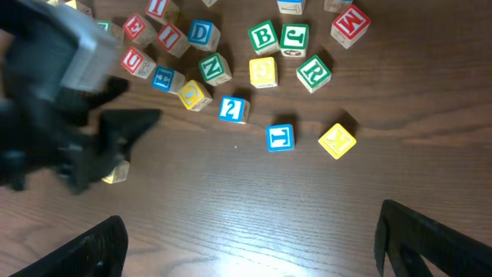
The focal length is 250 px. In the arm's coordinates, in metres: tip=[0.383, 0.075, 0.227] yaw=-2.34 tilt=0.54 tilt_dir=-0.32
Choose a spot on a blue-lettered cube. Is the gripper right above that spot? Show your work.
Blue-lettered cube: at (280, 142)
Going straight down, the gripper lands at: (291, 173)
Gap right in the picture ≈ -0.010 m
Gap up in the picture ≈ 0.039 m
Picture right, in the arm's axes = (cos(yaw), sin(yaw)) = (cos(-2.34), sin(-2.34)) = (-0.696, -0.718)
Picture up, in the arm's axes = (-sin(yaw), cos(yaw)) = (0.718, -0.696)
Move = gap right × picture right + gap up × picture up = -0.010 × (-0.696, -0.718) + 0.039 × (0.718, -0.696) = (0.035, -0.020) m
Target = tip + move = (0.383, 0.075) + (0.035, -0.020) = (0.418, 0.055) m
Distance to move = √(0.035² + (-0.020)²) = 0.040 m
Lined up (within 0.02 m)? 0.040 ≥ 0.02, so no
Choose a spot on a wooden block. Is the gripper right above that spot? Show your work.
Wooden block: at (352, 21)
Going straight down, the gripper lands at: (291, 173)
Gap right in the picture ≈ 0.071 m
Gap up in the picture ≈ 0.174 m
Picture right, in the arm's axes = (cos(yaw), sin(yaw)) = (cos(-2.34), sin(-2.34)) = (-0.696, -0.718)
Picture up, in the arm's axes = (-sin(yaw), cos(yaw)) = (0.718, -0.696)
Move = gap right × picture right + gap up × picture up = 0.071 × (-0.696, -0.718) + 0.174 × (0.718, -0.696) = (0.076, -0.172) m
Target = tip + move = (0.383, 0.075) + (0.076, -0.172) = (0.459, -0.097) m
Distance to move = √(0.076² + (-0.172)²) = 0.188 m
Lined up (within 0.02 m)? 0.188 ≥ 0.02, so no
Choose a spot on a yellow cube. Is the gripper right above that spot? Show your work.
Yellow cube: at (337, 141)
Going straight down, the gripper lands at: (291, 173)
Gap right in the picture ≈ 0.053 m
Gap up in the picture ≈ 0.040 m
Picture right, in the arm's axes = (cos(yaw), sin(yaw)) = (cos(-2.34), sin(-2.34)) = (-0.696, -0.718)
Picture up, in the arm's axes = (-sin(yaw), cos(yaw)) = (0.718, -0.696)
Move = gap right × picture right + gap up × picture up = 0.053 × (-0.696, -0.718) + 0.040 × (0.718, -0.696) = (-0.008, -0.066) m
Target = tip + move = (0.383, 0.075) + (-0.008, -0.066) = (0.375, 0.009) m
Distance to move = √((-0.008)² + (-0.066)²) = 0.066 m
Lined up (within 0.02 m)? 0.066 ≥ 0.02, so no
